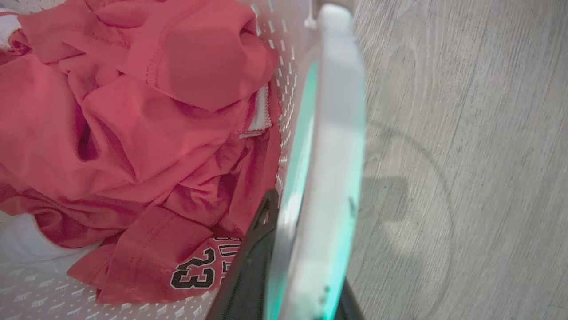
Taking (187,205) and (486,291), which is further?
(486,291)

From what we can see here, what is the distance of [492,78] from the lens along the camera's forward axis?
0.206 meters

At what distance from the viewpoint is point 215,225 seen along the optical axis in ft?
0.560

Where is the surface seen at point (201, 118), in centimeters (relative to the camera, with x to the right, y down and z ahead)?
(-5.0, -2.5, 13.4)

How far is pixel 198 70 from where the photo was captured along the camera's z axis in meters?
0.111

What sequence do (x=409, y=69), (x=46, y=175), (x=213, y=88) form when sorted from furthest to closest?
1. (x=409, y=69)
2. (x=46, y=175)
3. (x=213, y=88)

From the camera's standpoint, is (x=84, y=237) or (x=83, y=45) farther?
(x=84, y=237)

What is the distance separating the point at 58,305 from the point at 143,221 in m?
0.079

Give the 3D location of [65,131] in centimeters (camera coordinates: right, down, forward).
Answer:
(-14.2, -1.8, 13.8)

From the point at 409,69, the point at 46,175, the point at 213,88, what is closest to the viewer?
the point at 213,88

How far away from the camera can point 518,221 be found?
213 millimetres

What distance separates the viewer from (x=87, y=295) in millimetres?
148

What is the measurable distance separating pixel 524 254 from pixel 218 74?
13.31 inches

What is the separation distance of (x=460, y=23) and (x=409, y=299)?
28.0 cm

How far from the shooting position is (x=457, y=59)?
20.5 cm

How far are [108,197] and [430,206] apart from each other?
0.280 m

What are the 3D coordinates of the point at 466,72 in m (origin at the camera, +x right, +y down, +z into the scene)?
(0.178, -0.084, 0.206)

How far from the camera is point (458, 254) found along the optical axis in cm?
21.7

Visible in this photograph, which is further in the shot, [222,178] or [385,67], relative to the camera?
[385,67]

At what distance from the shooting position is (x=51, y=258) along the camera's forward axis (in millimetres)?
155

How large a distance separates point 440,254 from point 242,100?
243mm

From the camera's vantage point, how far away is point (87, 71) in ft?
0.450

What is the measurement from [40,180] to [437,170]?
1.082 ft
